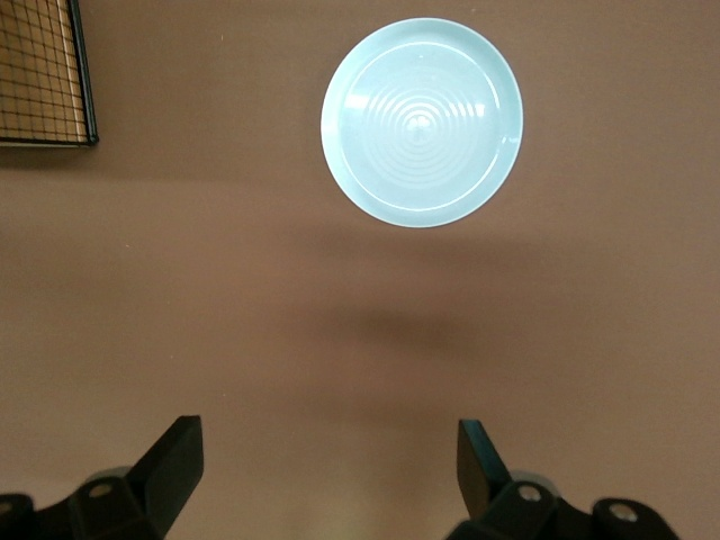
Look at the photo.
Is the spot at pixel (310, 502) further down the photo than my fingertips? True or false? True.
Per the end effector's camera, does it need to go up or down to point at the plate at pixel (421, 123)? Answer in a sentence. In the wrist camera image, pointing straight at the plate requires the gripper to move up.
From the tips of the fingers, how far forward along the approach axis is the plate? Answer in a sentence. The remaining forward travel before the fingers are even with the plate is 270 mm.
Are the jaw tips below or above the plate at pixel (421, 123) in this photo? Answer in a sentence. The jaw tips appear below the plate at pixel (421, 123) in the photo.
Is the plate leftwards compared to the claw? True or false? false
